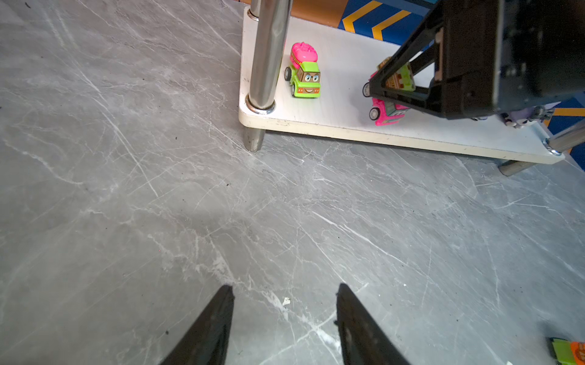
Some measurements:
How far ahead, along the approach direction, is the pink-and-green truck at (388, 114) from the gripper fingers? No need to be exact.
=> 0.14 metres.
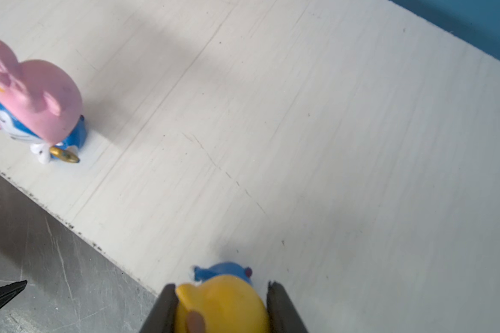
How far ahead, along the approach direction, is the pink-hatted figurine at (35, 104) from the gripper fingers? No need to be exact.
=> 0.02 metres.
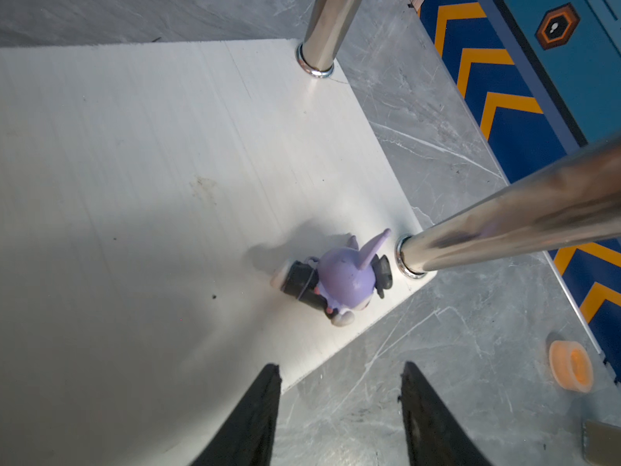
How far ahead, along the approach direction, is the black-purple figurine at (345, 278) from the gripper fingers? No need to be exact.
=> 0.04 metres.
